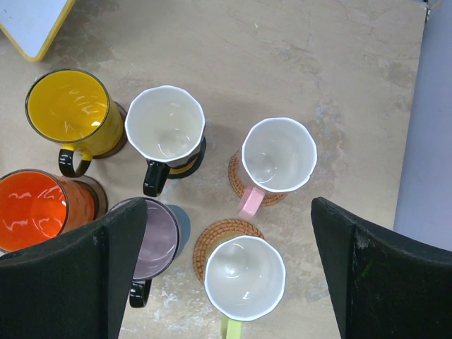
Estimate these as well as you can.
Input: Edge to edge, how wide is the yellow cup @ [71, 109]? Round it.
Output: ~8 cm.
Input: Estimate the camera's range to the orange-red cup @ [44, 205]. Round it.
Output: ~35 cm.
Input: How far would I have to move to get from the white-pink mug @ [278, 155] to the yellow cup @ [71, 109] in a straight line? Round it.
Output: ~29 cm.
